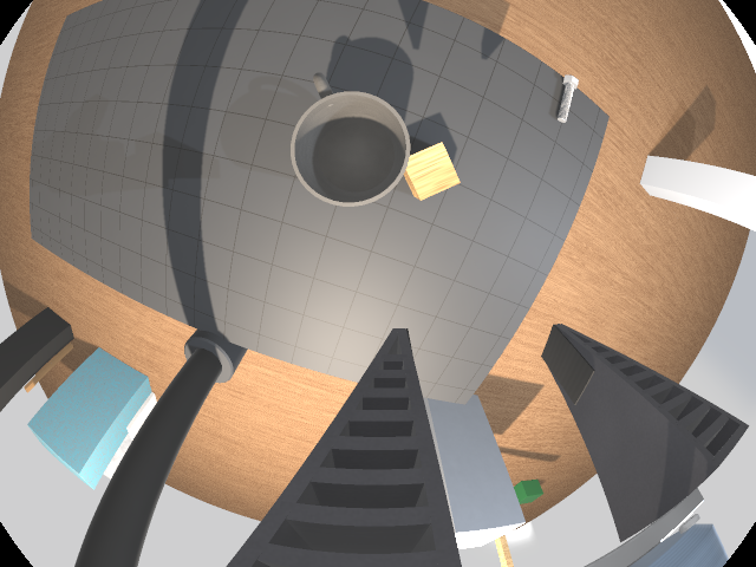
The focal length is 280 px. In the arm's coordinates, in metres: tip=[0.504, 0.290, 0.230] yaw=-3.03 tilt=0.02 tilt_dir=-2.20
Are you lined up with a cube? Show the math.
Cube: at (430, 171)
Spot straight below the gripper: (409, 225)
Error right in the image ≈ 0.011 m
Error up in the image ≈ 0.062 m
Image right, in the arm's axes = (cos(yaw), sin(yaw)) = (cos(-3.03), sin(-3.03)) = (-0.994, -0.111)
Image up, in the arm's axes = (-sin(yaw), cos(yaw)) = (0.111, -0.994)
Move = error right × image right + error up × image up = 0.011 × (-0.994, -0.111) + 0.062 × (0.111, -0.994) = (-0.004, -0.063) m
New position = tip + move = (0.504, 0.290) + (-0.004, -0.063) = (0.500, 0.227) m
Distance to move = √((-0.004)² + (-0.063)²) = 0.063 m
Lined up (within 0.02 m)? 0.063 ≥ 0.02, so no
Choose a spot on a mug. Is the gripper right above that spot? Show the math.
Mug: at (349, 147)
Spot straight below the gripper: (409, 225)
Error right in the image ≈ -0.068 m
Error up in the image ≈ 0.086 m
Image right, in the arm's axes = (cos(yaw), sin(yaw)) = (cos(-3.03), sin(-3.03)) = (-0.994, -0.111)
Image up, in the arm's axes = (-sin(yaw), cos(yaw)) = (0.111, -0.994)
Move = error right × image right + error up × image up = -0.068 × (-0.994, -0.111) + 0.086 × (0.111, -0.994) = (0.077, -0.078) m
New position = tip + move = (0.504, 0.290) + (0.077, -0.078) = (0.581, 0.212) m
Distance to move = √(0.077² + (-0.078)²) = 0.110 m
Lined up (within 0.02 m)? 0.110 ≥ 0.02, so no
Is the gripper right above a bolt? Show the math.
Bolt: at (566, 97)
Spot straight below the gripper: (409, 225)
Error right in the image ≈ 0.189 m
Error up in the image ≈ 0.183 m
Image right, in the arm's axes = (cos(yaw), sin(yaw)) = (cos(-3.03), sin(-3.03)) = (-0.994, -0.111)
Image up, in the arm's axes = (-sin(yaw), cos(yaw)) = (0.111, -0.994)
Move = error right × image right + error up × image up = 0.189 × (-0.994, -0.111) + 0.183 × (0.111, -0.994) = (-0.168, -0.203) m
New position = tip + move = (0.504, 0.290) + (-0.168, -0.203) = (0.336, 0.087) m
Distance to move = √((-0.168)² + (-0.203)²) = 0.264 m
Lined up (within 0.02 m)? 0.264 ≥ 0.02, so no
